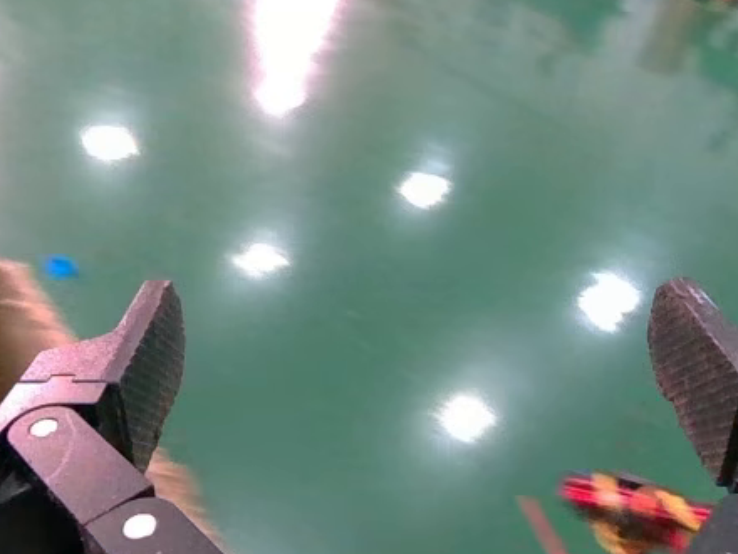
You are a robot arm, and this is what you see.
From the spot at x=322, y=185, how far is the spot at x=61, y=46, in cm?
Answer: ~114.7 centimeters.
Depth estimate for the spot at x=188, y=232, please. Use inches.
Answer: ~75.0 inches.
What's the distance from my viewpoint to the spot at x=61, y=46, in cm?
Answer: ~252.8 centimeters.
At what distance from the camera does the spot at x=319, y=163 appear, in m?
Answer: ~2.239 meters.
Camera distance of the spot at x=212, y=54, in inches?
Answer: ~105.7 inches.
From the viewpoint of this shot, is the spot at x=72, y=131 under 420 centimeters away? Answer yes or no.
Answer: Yes.
